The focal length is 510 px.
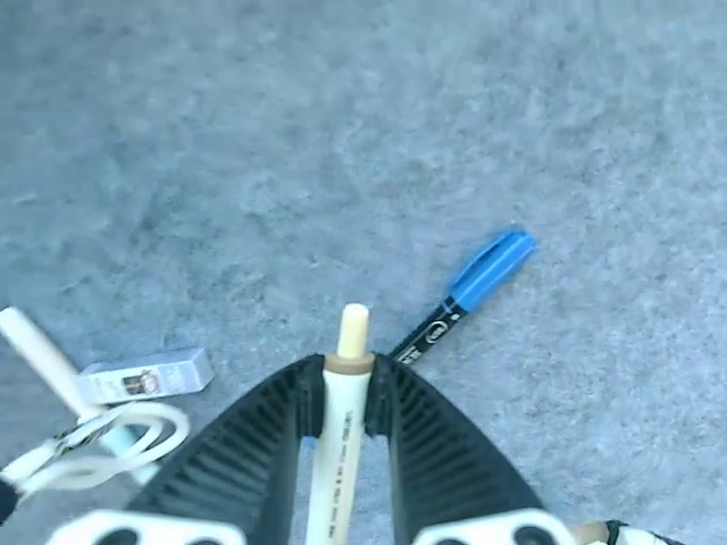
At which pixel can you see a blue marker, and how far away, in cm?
[482,277], 21.4 cm

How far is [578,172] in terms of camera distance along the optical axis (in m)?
0.206

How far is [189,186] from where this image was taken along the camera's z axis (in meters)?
0.222

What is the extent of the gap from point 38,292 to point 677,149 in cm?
28.7

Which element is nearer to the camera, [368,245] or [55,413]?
[368,245]

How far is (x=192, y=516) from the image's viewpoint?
0.078 meters

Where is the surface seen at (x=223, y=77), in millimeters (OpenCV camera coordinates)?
(-62, -79, 208)

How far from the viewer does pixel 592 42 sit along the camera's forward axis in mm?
193

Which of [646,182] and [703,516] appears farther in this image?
[703,516]

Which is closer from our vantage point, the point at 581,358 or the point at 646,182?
the point at 646,182

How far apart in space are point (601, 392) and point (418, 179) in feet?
0.419

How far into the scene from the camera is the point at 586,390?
0.769 feet

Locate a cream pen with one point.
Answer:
[352, 328]

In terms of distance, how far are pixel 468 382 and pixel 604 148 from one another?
11.6cm

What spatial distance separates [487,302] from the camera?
226mm

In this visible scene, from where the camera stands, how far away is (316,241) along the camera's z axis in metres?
0.225

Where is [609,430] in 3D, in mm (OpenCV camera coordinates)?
(108, 73, 239)

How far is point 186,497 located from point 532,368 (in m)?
0.183

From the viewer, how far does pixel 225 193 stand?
8.73 inches
